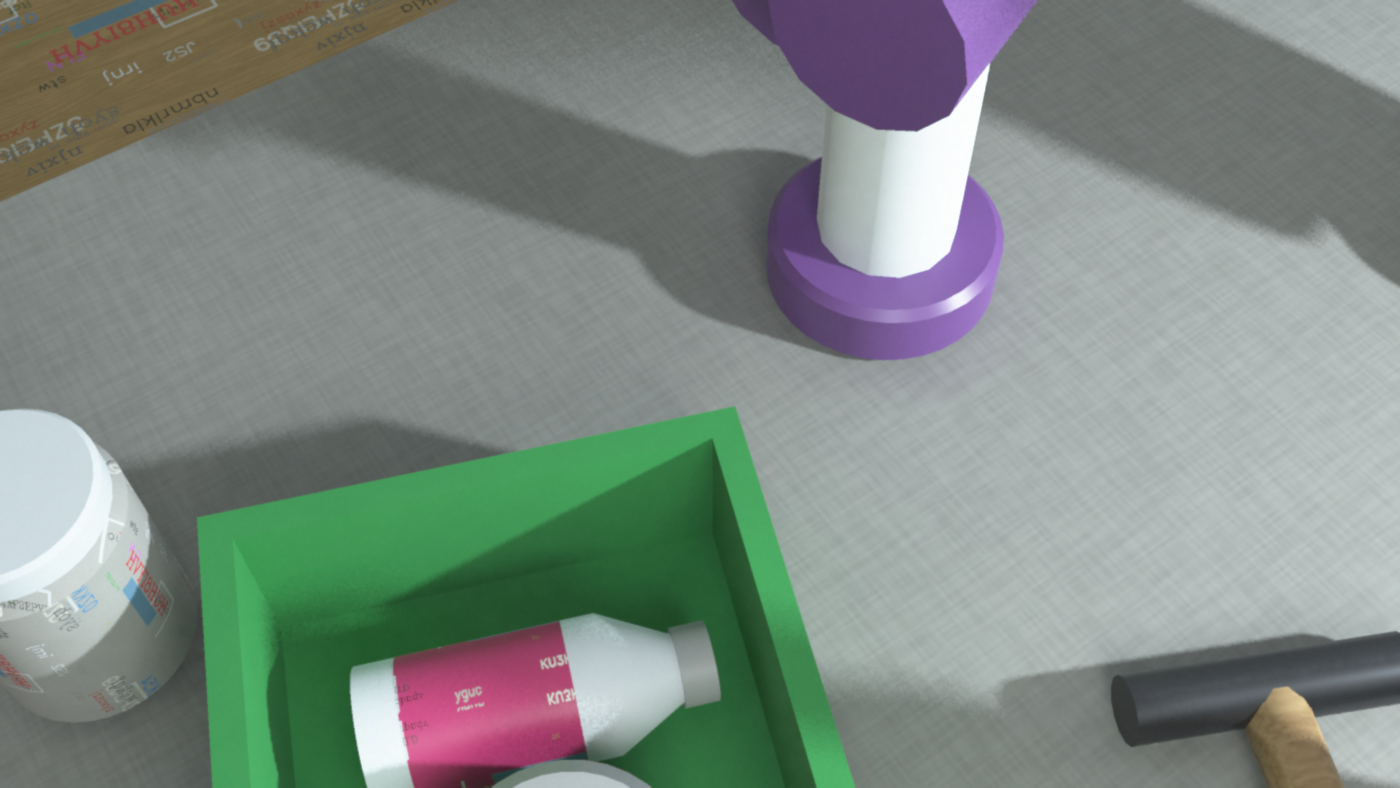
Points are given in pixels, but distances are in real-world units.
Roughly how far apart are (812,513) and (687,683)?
0.372 ft

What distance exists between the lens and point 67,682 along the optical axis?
0.53 meters

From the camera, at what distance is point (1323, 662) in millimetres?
548

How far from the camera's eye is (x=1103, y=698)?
0.57m

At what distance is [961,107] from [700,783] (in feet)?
0.90

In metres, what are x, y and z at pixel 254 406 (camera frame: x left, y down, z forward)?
(0.196, 0.005, 0.650)

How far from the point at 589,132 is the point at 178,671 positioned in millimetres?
328

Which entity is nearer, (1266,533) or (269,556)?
(269,556)

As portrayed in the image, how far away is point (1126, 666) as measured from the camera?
22.70 inches

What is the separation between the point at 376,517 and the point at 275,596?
6.2 centimetres

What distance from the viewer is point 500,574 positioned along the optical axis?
0.59m

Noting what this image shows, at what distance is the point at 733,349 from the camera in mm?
666

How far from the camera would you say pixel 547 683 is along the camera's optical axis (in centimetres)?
51.6

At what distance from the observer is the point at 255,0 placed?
70.10 inches

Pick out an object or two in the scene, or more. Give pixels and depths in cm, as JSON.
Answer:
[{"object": "bottle", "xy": [524, 700], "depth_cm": 51.3}]

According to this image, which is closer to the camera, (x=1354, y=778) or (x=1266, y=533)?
(x=1354, y=778)

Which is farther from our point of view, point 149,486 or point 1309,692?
point 149,486

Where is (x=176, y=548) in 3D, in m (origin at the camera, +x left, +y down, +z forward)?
(0.216, 0.064, 0.610)
